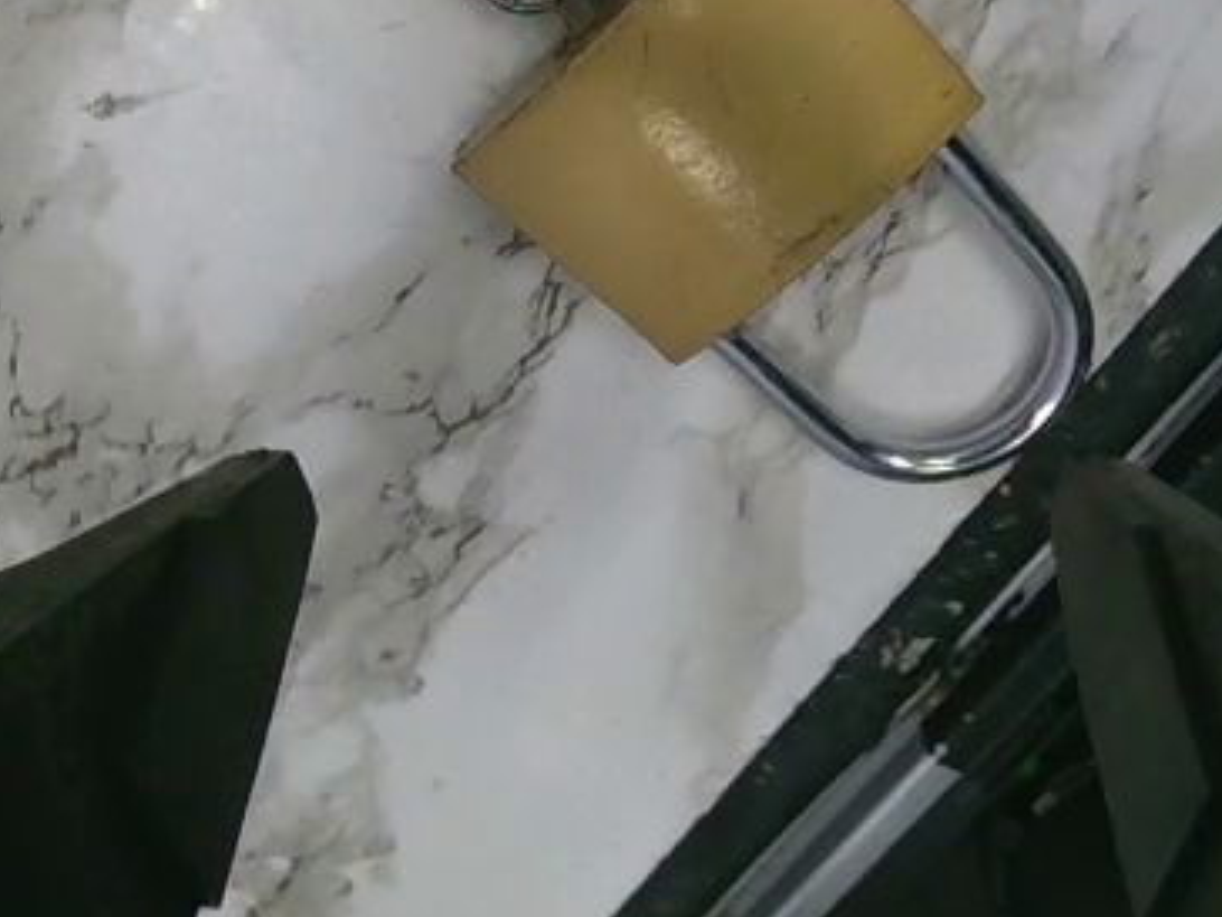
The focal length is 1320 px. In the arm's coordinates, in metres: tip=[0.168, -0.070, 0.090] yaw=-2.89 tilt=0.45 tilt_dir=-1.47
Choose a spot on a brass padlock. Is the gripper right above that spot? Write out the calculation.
Brass padlock: pixel (733, 105)
Where the gripper would land: (666, 272)
Error right in the image ≈ 0.010 m
Error up in the image ≈ 0.027 m
Image right, in the arm's axes = (cos(yaw), sin(yaw)) = (cos(-2.89), sin(-2.89)) = (-0.969, -0.249)
Image up, in the arm's axes = (-sin(yaw), cos(yaw)) = (0.249, -0.969)
Move = error right × image right + error up × image up = 0.010 × (-0.969, -0.249) + 0.027 × (0.249, -0.969) = (-0.003, -0.029) m
Goal = tip + move = (0.168, -0.070) + (-0.003, -0.029) = (0.165, -0.099) m
Distance to move = √((-0.003)² + (-0.029)²) = 0.029 m
Lined up (within 0.02 m)? 0.029 ≥ 0.02, so no
